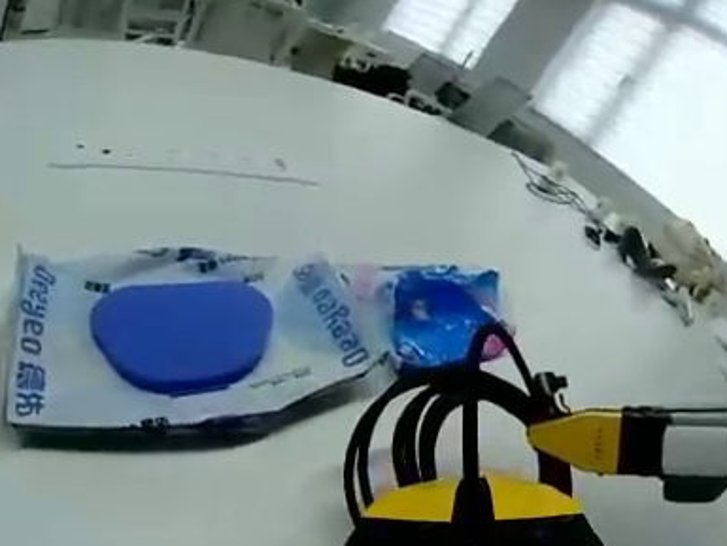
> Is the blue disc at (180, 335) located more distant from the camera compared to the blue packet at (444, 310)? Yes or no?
No
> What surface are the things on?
A white tabletop
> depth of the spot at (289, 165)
446 millimeters
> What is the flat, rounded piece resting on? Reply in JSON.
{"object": "flat rounded piece", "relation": "on", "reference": "printed plastic package"}
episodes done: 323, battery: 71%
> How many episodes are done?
323 episodes
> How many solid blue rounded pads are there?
Just one
